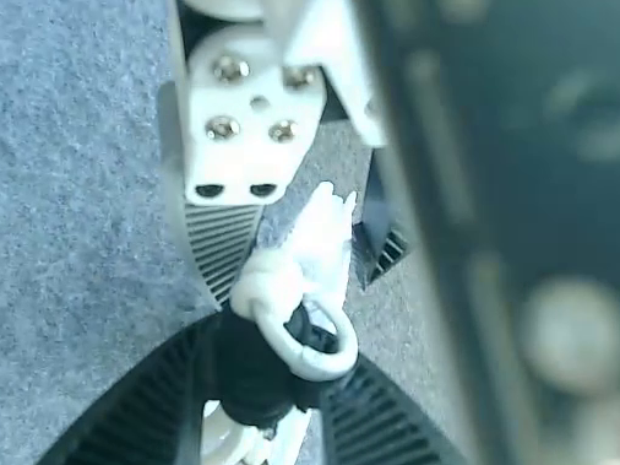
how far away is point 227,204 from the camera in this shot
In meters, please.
roughly 0.113 m

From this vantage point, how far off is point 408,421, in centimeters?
roughly 9.3 cm

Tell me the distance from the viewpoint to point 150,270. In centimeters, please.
roughly 31.1 cm

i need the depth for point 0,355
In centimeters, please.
roughly 24.9 cm

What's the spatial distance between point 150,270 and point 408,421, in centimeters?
roughly 24.3 cm

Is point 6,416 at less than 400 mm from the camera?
yes

